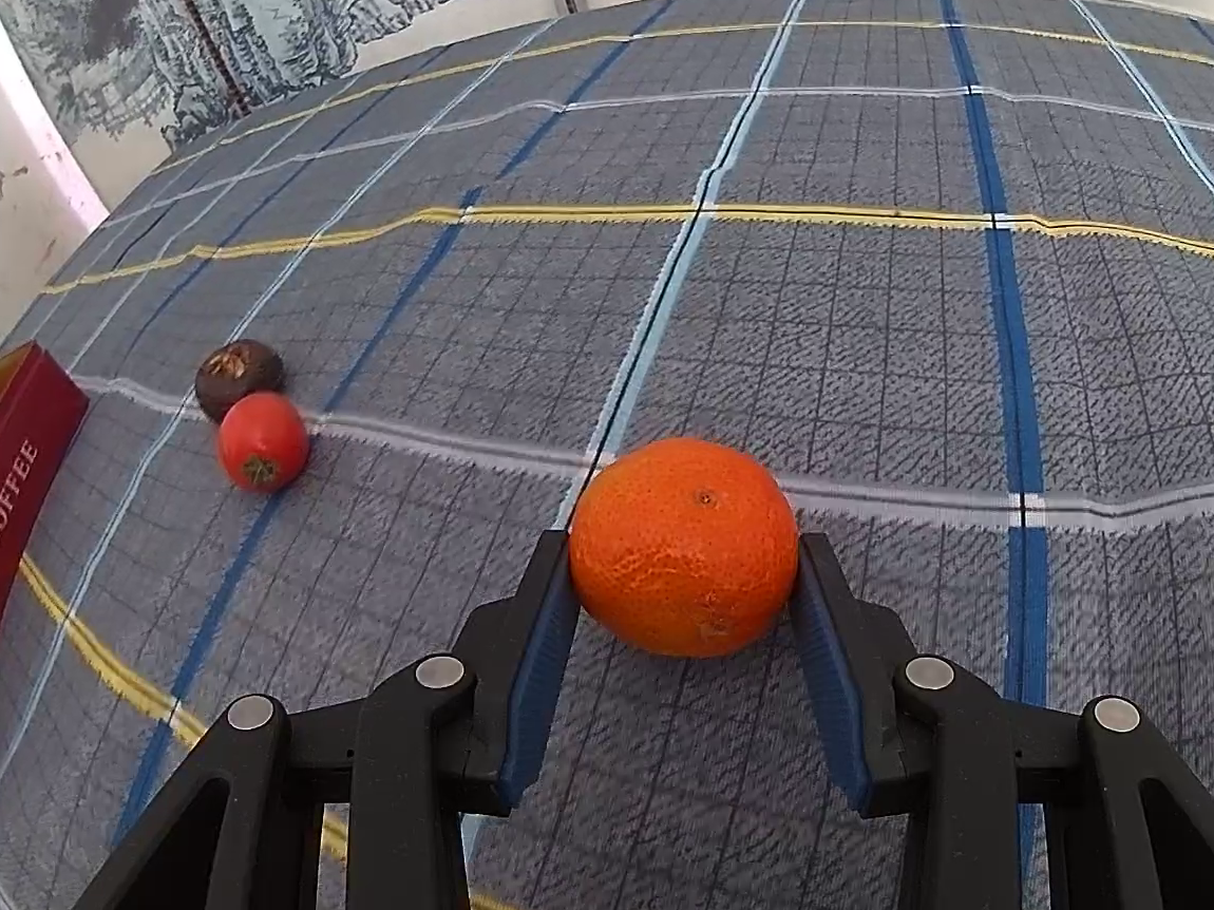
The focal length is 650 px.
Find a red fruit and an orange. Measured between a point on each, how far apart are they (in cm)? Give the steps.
Red fruit: pixel (264, 437), depth ≈ 16.6 cm
Orange: pixel (686, 542), depth ≈ 10.1 cm
Offset in the image plane ≈ 12.6 cm
Depth offset = 16.6 − 10.1 = 6.5 cm
Distance = √(offset in the image plane² + depth offset²) = √(12.6² + 6.5²) = 14.2 cm
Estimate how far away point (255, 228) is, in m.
0.33
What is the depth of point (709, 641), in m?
0.10
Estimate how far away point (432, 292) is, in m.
0.23
